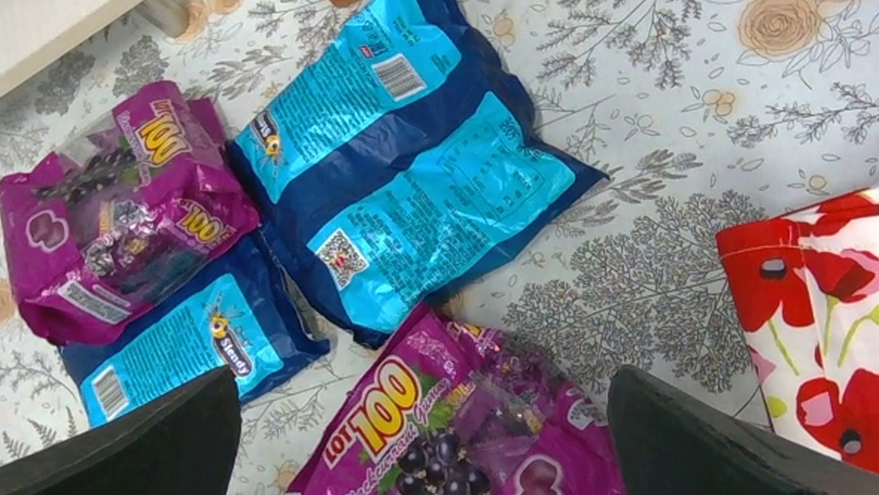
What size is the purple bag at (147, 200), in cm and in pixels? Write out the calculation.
Actual span ≈ 14.5 cm
Edge pixels: (14, 287), (220, 154)
Span in pixels = sqrt((220 - 14)^2 + (287 - 154)^2) = 245 px
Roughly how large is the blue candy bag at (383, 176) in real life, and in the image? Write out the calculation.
Actual span ≈ 17.9 cm
Edge pixels: (281, 262), (507, 75)
Span in pixels = sqrt((507 - 281)^2 + (262 - 75)^2) = 293 px
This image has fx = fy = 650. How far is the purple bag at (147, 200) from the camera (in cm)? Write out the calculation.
Depth = focal length * actual span / span in pixels = 650 * 14.5 / 245 = 38.5 cm
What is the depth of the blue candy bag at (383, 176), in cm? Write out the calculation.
Depth = focal length * actual span / span in pixels = 650 * 17.9 / 293 = 39.7 cm
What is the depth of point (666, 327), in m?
0.343
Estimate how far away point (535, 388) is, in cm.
33.2
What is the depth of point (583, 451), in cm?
30.0
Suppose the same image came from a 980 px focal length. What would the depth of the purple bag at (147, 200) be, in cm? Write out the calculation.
Depth = focal length * actual span / span in pixels = 980 * 14.5 / 245 = 58.0 cm
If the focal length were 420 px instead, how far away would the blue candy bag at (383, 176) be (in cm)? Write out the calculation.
Depth = focal length * actual span / span in pixels = 420 * 17.9 / 293 = 25.7 cm
